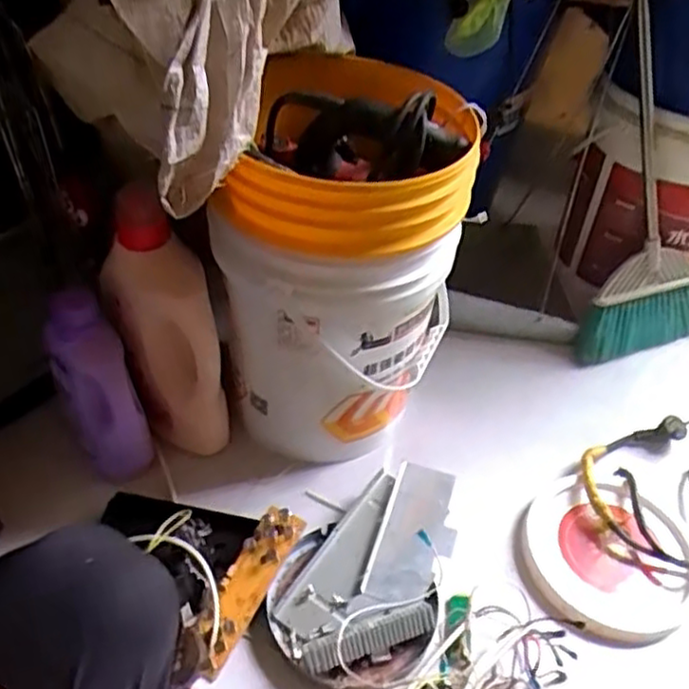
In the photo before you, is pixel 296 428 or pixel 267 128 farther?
pixel 296 428

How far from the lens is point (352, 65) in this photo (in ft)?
2.876

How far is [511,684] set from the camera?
0.807 metres

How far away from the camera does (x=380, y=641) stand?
2.676 ft

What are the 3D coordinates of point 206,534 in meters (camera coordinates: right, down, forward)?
(-0.170, 0.235, 0.883)

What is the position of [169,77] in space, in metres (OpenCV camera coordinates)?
(-0.146, -0.223, 0.597)

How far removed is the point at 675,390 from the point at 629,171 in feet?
1.211

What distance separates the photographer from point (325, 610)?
2.775 feet

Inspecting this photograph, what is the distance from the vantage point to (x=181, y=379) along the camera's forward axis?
92.9 cm

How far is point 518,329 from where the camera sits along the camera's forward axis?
1.205 m

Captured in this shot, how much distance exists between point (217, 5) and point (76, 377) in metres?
0.479

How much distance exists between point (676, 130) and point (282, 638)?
0.916 m

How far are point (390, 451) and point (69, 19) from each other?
0.662 metres

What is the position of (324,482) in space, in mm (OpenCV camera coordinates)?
(-29, 193, 1004)

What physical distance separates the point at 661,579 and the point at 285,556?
48.0 cm

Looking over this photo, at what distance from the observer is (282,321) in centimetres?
82.7

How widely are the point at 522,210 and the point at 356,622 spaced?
0.844 metres

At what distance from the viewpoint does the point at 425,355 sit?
0.948 m

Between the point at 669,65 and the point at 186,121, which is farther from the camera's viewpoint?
the point at 669,65

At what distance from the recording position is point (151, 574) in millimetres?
427

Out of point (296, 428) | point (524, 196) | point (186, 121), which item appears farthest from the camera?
point (524, 196)

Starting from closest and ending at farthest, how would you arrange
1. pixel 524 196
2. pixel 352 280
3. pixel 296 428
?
pixel 352 280 → pixel 296 428 → pixel 524 196

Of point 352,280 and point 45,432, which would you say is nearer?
point 352,280
